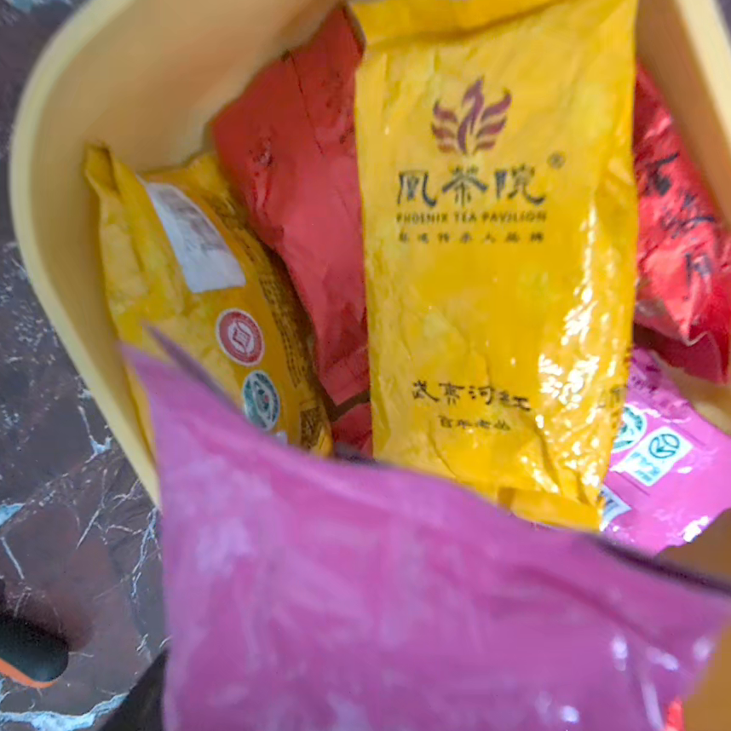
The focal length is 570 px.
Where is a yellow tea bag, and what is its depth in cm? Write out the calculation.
Pixel: (492, 85)
Edge pixels: (364, 229), (636, 229)
Apparent span = 636 - 364 = 272 px
Real span ≈ 5.3 cm
Distance from the camera = focal length · real span / apparent span = 570 · 5.3 / 272 = 11.1 cm
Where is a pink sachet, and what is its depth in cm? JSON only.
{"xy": [680, 472], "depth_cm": 15.8}
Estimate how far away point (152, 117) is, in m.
0.168
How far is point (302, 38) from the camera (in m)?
0.179
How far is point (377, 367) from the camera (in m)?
0.135
